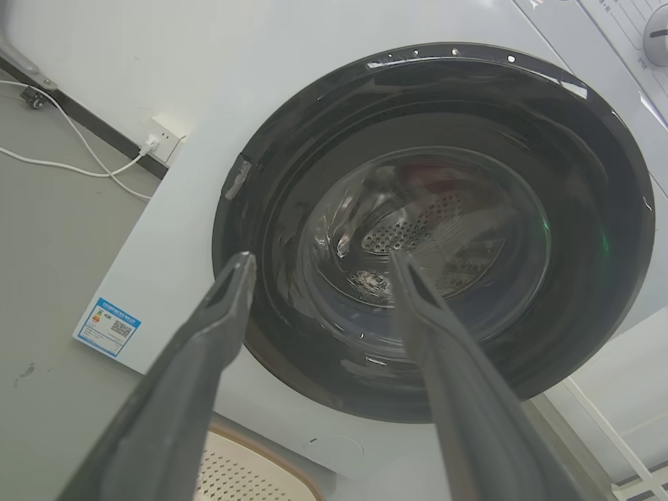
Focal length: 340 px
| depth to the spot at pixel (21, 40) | 883 millimeters. |
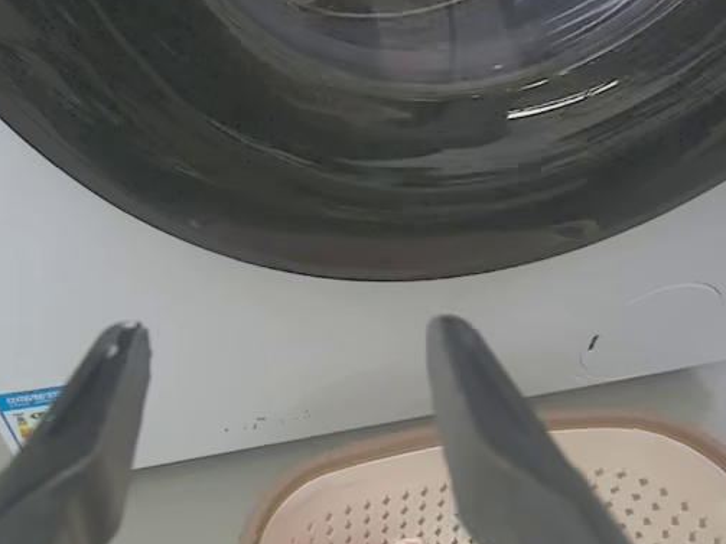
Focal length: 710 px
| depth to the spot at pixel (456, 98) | 388 millimeters. |
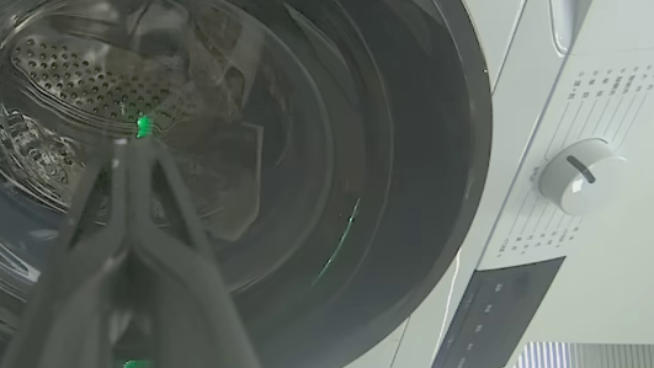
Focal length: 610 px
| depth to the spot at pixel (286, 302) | 506 millimeters. |
